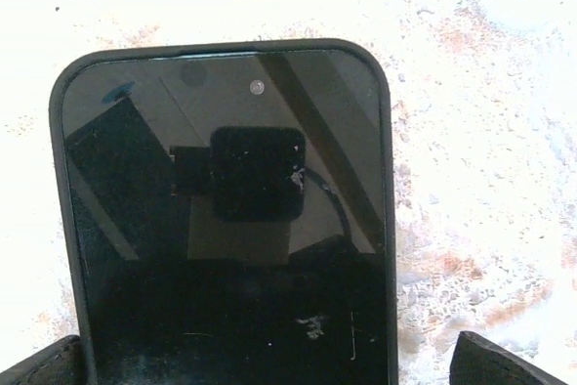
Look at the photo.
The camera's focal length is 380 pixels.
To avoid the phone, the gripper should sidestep right.
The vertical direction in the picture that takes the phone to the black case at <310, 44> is up.
